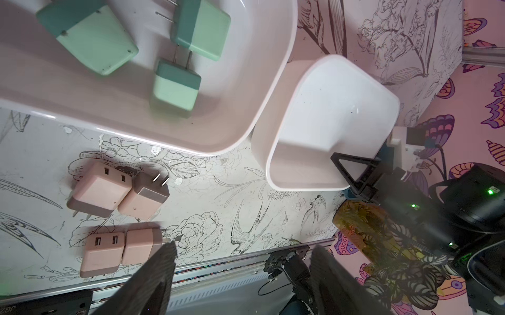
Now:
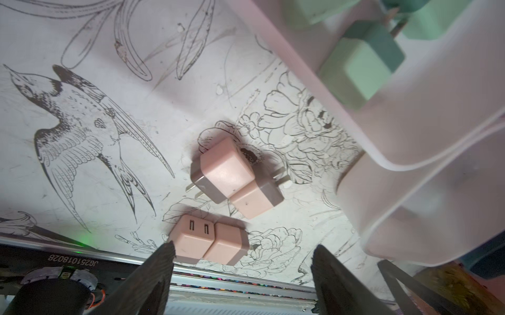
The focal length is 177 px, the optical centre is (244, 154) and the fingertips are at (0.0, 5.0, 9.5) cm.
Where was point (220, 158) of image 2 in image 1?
[87, 182]
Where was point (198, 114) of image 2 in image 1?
[58, 152]
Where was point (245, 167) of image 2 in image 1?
[115, 182]
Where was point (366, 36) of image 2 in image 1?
[159, 72]
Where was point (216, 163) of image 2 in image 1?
[85, 187]
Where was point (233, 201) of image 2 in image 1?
[122, 211]
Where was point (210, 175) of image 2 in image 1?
[83, 198]
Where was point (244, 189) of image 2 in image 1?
[126, 199]
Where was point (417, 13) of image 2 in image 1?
[191, 48]
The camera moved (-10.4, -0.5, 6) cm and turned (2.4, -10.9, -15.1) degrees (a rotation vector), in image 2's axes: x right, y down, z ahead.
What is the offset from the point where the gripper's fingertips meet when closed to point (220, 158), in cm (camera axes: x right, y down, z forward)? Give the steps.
Match in image 1: (87, 182)
Lens distortion: small
Corrected for the turn = (87, 182) rotated by (-2.4, 10.9, 15.1) degrees = (136, 153)
Disparity in x = 136 − 220 = -84 px
Pixels from centre = 136 − 244 = -108 px
Depth = (focal length × move right − pixels from centre × move ahead) / disparity = (177 × (-10.4) − (-108) × 6) / (-84) = (-1840.8 − (-648)) / (-84) = -1192.8 / (-84) = 14.2 cm
Right of the camera = (x − centre x) × depth / focal length = (220 − 244) × 14.2 / 177 = -1.9 cm
Down from the camera = (y − centre y) × depth / focal length = (158 − 154) × 14.2 / 177 = 0.3 cm
From the fingertips = (right, down, depth) − fingertips = (-1.9, 0.3, 14.2) − (0.0, 5.0, 9.5) = (-1.9, -4.7, 4.7) cm
Is that point where the fingertips would close? no
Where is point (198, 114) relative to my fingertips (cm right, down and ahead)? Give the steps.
Match in image 1: (58, 152)
Lens distortion: small
Corrected for the turn = (58, 152) rotated by (-2.4, 10.9, 15.1) degrees = (123, 122)
Disparity in x = 123 − 198 = -75 px
Pixels from centre = 123 − 244 = -121 px
Depth = (focal length × move right − pixels from centre × move ahead) / disparity = (177 × (-10.4) − (-121) × 6) / (-75) = (-1840.8 − (-726)) / (-75) = -1114.8 / (-75) = 14.9 cm
Right of the camera ≈ -3.8 cm
Down from the camera ≈ -3.1 cm
From the fingertips = (right, down, depth) − fingertips = (-3.8, -3.1, 14.9) − (0.0, 5.0, 9.5) = (-3.8, -8.1, 5.4) cm
Is that point where the fingertips would close? no
